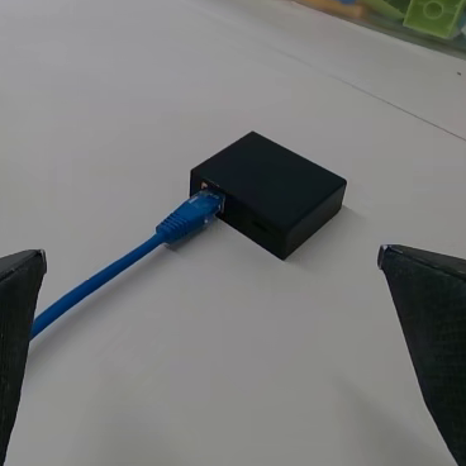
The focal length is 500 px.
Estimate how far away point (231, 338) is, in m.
0.184
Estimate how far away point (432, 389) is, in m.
0.083
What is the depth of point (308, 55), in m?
0.350
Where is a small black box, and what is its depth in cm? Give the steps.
Location: (280, 194)
Edge pixels: (216, 154), (321, 225)
Size in the image = √((321 − 216)² + (225 − 154)²) = 127 px
Physical size ≈ 5.7 cm
Depth = focal length × physical size ÷ size in the image = 500 × 5.7 ÷ 127 = 22.4 cm
